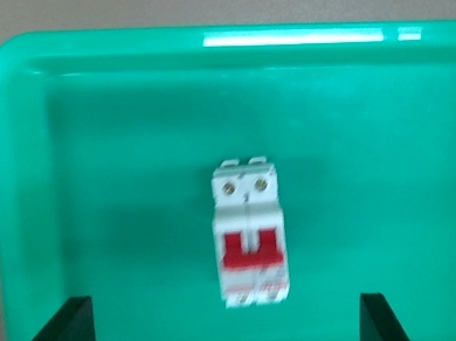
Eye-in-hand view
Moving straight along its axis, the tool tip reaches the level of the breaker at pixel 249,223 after 7.3 cm.
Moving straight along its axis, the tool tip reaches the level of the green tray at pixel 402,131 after 13.4 cm.
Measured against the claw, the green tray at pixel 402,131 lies right.
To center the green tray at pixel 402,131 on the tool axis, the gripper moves 10.7 cm to the right and 4.9 cm up.
